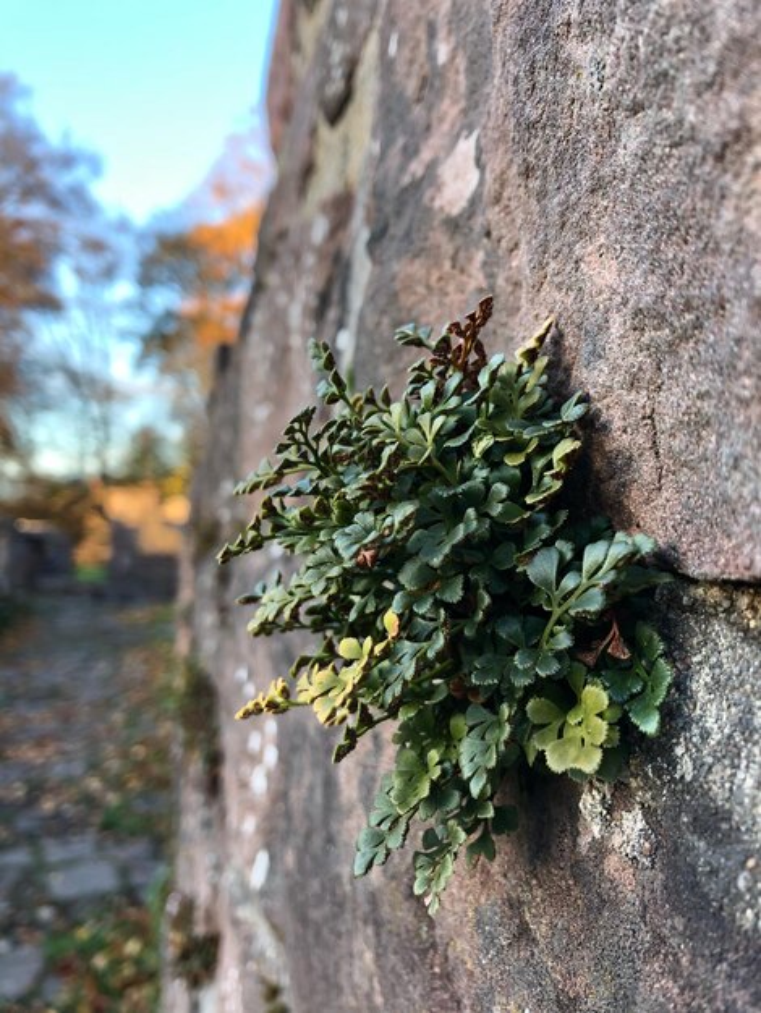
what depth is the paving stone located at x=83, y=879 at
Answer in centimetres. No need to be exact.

414 centimeters.

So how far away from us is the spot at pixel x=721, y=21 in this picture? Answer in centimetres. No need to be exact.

172 centimeters.

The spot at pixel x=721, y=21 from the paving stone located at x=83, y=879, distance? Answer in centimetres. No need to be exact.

358 centimeters.

